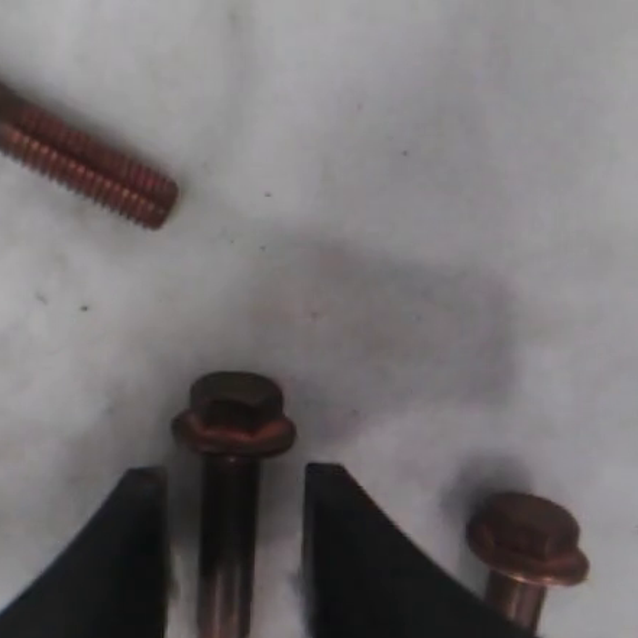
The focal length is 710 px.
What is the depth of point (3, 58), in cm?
11.3
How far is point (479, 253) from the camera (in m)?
0.130
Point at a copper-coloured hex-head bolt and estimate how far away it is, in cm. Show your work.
Pixel: (524, 536)
Edges: (486, 591), (564, 509)
Size in the image = sqrt((564 - 486)**2 + (591 - 509)**2) = 113 px
True size ~ 2.1 cm
Depth = focal length * true size / size in the image = 710 * 2.1 / 113 = 13.2 cm
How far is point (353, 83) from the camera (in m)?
0.121
